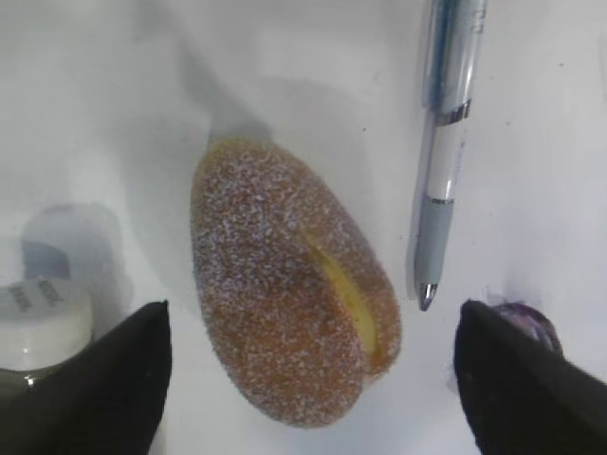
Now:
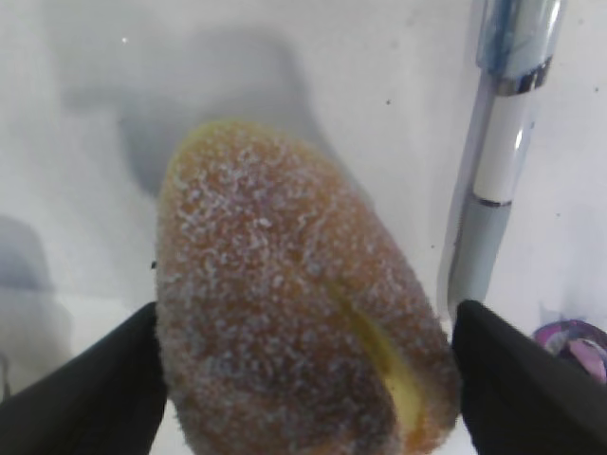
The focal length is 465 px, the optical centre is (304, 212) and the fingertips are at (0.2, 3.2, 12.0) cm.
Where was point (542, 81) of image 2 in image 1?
[467, 116]
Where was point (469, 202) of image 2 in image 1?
[425, 204]
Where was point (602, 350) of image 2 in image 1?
[537, 323]
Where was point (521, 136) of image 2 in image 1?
[455, 154]
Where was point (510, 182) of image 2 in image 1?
[451, 186]
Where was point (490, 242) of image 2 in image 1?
[441, 231]
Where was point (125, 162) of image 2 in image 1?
[182, 168]
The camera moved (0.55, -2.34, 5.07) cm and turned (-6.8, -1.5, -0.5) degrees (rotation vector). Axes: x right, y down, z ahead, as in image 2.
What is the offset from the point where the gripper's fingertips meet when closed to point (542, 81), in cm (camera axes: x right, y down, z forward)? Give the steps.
Same point in image 1: (467, 116)
Lens distortion: small
With the camera's turn undone = (467, 116) rotated by (6.8, 1.5, 0.5) degrees = (487, 57)
Parallax in x = 487 - 542 = -55 px
Pixels from centre = 487 - 304 = 183 px
Depth = (focal length · move right - pixels from centre · move ahead) / parallax = (465 · 0.55 - 183 · 5.07) / (-55) = (255.75 - 927.81) / (-55) = -672.06 / (-55) = 12.2 cm
Right of the camera = (x - centre x) · depth / focal length = (542 - 304) · 12.2 / 465 = 6.2 cm
Down from the camera = (y - centre y) · depth / focal length = (81 - 212) · 12.2 / 465 = -3.4 cm
Offset = (right, down, depth) - fingertips = (6.2, -3.4, 12.2) - (0.2, 3.2, 12.0) = (6.0, -6.6, 0.2) cm
Between the fingers? no
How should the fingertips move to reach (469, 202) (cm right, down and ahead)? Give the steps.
Same point in image 1: (425, 204)
Lens distortion: small
With the camera's turn undone = (425, 204) rotated by (6.8, 1.5, 0.5) degrees = (440, 149)
Parallax in y = 149 - 202 = -53 px
Pixels from centre = 149 - 212 = -63 px
Depth = (focal length · move down - pixels from centre · move ahead) / parallax = (465 · (-2.34) - (-63) · 5.07) / (-53) = (-1088.1 - (-319.41)) / (-53) = -768.69 / (-53) = 14.5 cm
Right of the camera = (x - centre x) · depth / focal length = (469 - 304) · 14.5 / 465 = 5.1 cm
Down from the camera = (y - centre y) · depth / focal length = (202 - 212) · 14.5 / 465 = -0.3 cm
Offset = (right, down, depth) - fingertips = (5.1, -0.3, 14.5) - (0.2, 3.2, 12.0) = (4.9, -3.5, 2.5) cm
Between the fingers? no
